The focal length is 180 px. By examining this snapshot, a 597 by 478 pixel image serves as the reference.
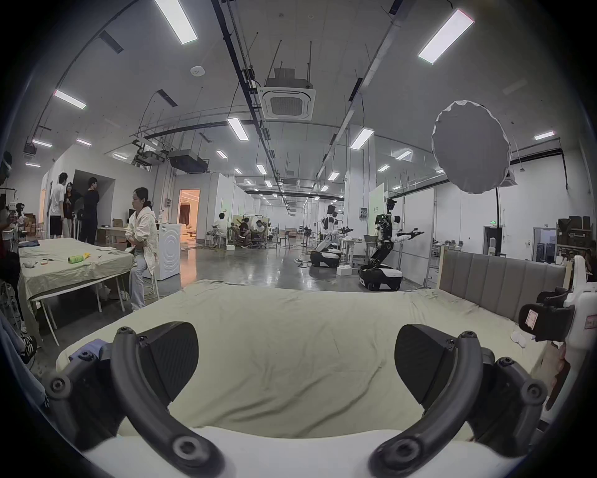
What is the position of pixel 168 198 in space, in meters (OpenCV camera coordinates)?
(-5.735, -1.838, 6.258)

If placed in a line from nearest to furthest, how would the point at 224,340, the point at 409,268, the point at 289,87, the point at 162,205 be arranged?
the point at 224,340, the point at 289,87, the point at 409,268, the point at 162,205

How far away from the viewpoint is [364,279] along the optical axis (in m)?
2.74

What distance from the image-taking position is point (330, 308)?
0.91 m

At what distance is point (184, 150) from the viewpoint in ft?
16.78

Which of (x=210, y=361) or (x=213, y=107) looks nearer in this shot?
(x=210, y=361)

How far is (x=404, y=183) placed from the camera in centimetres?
909.2

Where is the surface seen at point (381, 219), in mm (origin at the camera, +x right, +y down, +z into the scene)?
(1412, -345, 2775)

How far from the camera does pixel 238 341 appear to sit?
537 mm

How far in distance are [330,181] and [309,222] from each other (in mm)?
2344

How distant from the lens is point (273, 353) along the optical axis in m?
0.50

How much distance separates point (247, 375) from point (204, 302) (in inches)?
22.26

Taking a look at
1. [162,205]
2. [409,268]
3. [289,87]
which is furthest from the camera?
[162,205]

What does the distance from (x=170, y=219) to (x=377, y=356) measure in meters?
8.73

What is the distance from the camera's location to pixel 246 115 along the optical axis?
512.6 centimetres

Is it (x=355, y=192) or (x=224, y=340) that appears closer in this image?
(x=224, y=340)

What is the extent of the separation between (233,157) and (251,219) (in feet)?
11.85

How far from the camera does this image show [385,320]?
748mm

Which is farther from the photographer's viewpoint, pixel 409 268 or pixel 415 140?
pixel 415 140

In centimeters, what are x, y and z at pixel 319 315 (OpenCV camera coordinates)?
(10.1, 37.2, 81.4)

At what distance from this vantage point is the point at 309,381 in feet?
1.25

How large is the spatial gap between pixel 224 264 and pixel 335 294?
3.38 meters

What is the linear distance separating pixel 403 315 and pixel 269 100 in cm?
372.4
